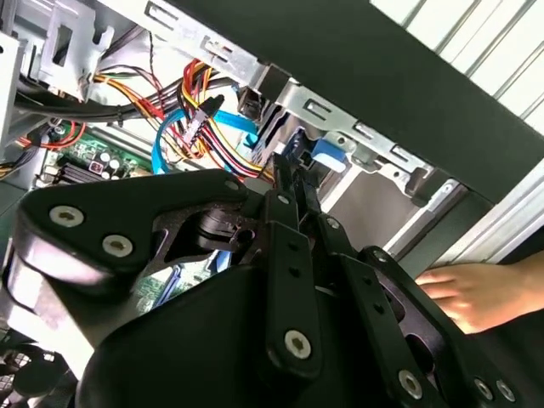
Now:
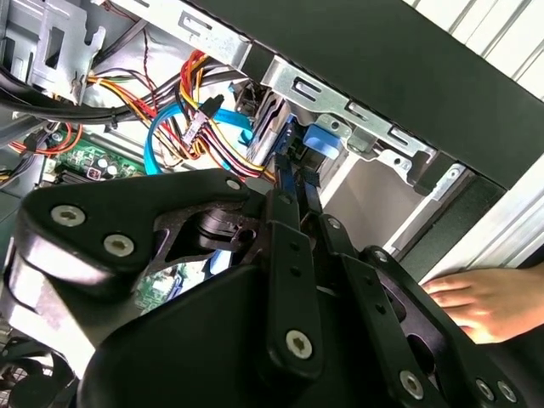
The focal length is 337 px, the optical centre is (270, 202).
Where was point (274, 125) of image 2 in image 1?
[282, 135]
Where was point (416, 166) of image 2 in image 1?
[413, 179]
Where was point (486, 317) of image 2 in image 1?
[468, 309]
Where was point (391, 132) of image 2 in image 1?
[393, 150]
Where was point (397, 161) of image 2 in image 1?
[396, 174]
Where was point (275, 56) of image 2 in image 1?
[290, 78]
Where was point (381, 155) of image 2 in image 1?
[382, 169]
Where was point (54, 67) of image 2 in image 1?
[62, 65]
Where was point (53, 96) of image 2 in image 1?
[58, 92]
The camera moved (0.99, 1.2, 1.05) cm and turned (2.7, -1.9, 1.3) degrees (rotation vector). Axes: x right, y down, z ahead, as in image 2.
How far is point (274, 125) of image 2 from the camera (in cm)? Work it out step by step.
Same point in image 1: (282, 135)
Lens distortion: small
With the camera's turn undone = (282, 135) rotated by (-2.7, 1.9, -1.3) degrees = (292, 151)
Disparity in y = 151 − 125 = 26 px
Pixels from centre = 151 − 202 = -51 px
Depth = (focal length × move down − pixels from centre × move ahead) / disparity = (337 × 1.2 − (-51) × 1.05) / 26 = (404.4 − (-53.55)) / 26 = 457.95 / 26 = 17.6 cm
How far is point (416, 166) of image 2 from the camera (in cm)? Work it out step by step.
Same point in image 1: (413, 179)
Lens distortion: small
With the camera's turn undone = (413, 179) rotated by (-2.7, 1.9, -1.3) degrees = (426, 191)
Disparity in y = 191 − 166 = 25 px
Pixels from centre = 191 − 202 = -11 px
Depth = (focal length × move down − pixels from centre × move ahead) / disparity = (337 × 1.2 − (-11) × 1.05) / 25 = (404.4 − (-11.55)) / 25 = 415.95 / 25 = 16.6 cm
